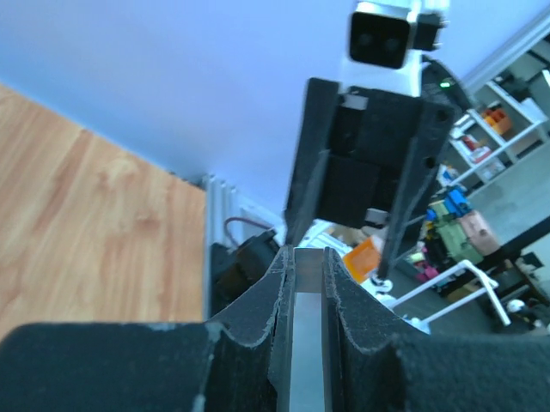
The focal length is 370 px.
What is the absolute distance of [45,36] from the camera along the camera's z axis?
0.648 m

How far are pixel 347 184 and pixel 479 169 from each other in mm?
4606

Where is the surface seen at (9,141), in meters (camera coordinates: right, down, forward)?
(-0.385, -0.095, 0.579)

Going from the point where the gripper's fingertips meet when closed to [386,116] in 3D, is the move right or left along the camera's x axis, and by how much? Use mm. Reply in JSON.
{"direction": "right", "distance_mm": 62}

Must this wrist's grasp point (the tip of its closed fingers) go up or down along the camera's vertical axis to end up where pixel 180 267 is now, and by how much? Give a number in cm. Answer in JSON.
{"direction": "down", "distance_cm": 8.5}

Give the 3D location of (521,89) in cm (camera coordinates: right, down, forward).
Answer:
(296.7, -140.8, 418.5)

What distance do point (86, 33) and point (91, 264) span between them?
0.391 meters

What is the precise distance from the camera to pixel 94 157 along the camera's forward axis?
26.56 inches

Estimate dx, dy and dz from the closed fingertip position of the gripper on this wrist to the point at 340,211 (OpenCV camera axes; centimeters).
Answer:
(3.6, -1.5, 12.5)

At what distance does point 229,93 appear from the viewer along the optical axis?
75.3 cm

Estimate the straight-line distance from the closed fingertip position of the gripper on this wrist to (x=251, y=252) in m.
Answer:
0.454

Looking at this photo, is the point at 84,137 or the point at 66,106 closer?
the point at 84,137

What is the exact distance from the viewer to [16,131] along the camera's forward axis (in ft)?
1.959

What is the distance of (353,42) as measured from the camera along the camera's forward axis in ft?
0.813

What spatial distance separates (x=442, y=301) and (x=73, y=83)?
4021mm

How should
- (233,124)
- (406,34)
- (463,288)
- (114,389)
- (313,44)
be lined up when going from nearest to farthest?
(114,389) → (406,34) → (313,44) → (233,124) → (463,288)

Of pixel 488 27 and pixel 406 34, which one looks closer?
pixel 406 34

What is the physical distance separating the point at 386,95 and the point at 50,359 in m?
0.245

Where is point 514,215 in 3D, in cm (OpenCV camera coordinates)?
(267.6, 10.1, 388.8)

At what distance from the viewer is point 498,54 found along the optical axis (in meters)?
0.695

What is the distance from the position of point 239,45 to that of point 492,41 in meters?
0.491

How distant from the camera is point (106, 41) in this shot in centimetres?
66.3

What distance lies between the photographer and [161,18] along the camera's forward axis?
64.5 cm

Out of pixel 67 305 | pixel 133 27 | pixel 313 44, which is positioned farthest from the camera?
pixel 313 44

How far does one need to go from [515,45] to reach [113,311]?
834mm

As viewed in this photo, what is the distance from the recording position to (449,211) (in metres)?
4.135

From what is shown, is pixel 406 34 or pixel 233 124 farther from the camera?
pixel 233 124
